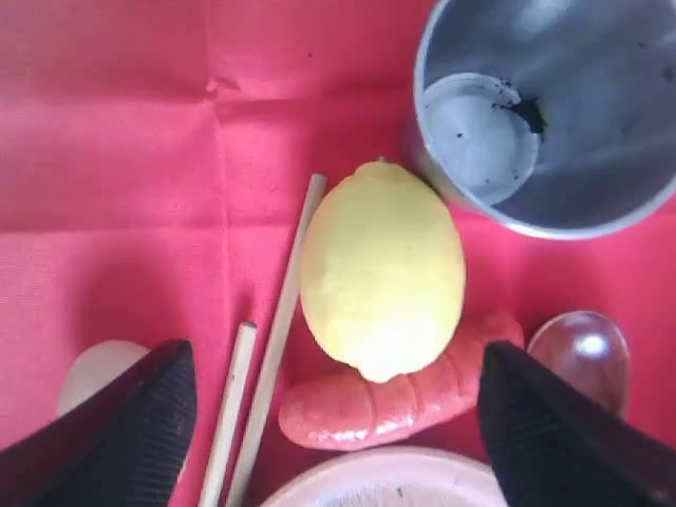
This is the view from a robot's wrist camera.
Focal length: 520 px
In a mirror-image copy of the picture, is the yellow lemon farther left than the steel cup?
Answer: no
Which would survive longer if the image were gradually cropped from the left: the steel cup or the egg at (x=98, y=370)?
Answer: the steel cup
Suppose a camera move to centre the red cloth at (x=128, y=138) is too small. Which side of centre will the red cloth at (x=128, y=138) still be on, left or right?
Answer: left
Trimming the image upward from its lower edge, which of the steel cup or the sausage is the last to be trimmed off?
Answer: the steel cup
Suppose someone at the camera is told the yellow lemon is rightward of the egg at (x=98, y=370). Were they told the truth?
Answer: yes
